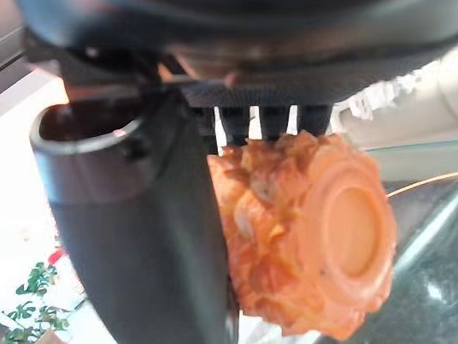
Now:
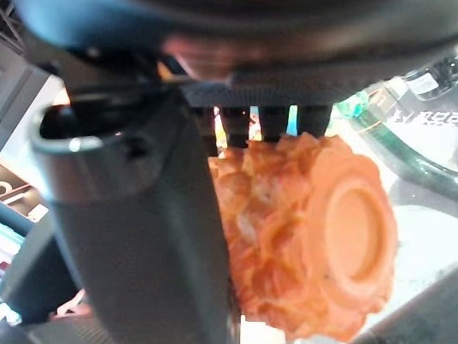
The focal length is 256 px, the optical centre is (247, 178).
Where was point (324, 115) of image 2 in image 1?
on the gripper
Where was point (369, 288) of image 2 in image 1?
moved
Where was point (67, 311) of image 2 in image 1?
out of view
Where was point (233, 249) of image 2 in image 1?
moved
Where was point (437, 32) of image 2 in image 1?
on the gripper
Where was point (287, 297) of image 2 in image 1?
moved
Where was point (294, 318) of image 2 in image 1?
moved
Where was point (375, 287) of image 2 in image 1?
moved
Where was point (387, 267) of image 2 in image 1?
moved
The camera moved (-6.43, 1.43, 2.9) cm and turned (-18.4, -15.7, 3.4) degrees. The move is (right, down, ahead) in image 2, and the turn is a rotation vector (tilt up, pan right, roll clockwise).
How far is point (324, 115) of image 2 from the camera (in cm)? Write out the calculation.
In image 1: it moves with the camera, so can't triangulate
Depth by eye ≈ 10.4 cm
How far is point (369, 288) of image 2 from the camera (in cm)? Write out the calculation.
In image 1: it moved, so can't triangulate
Depth by eye ≈ 9.0 cm
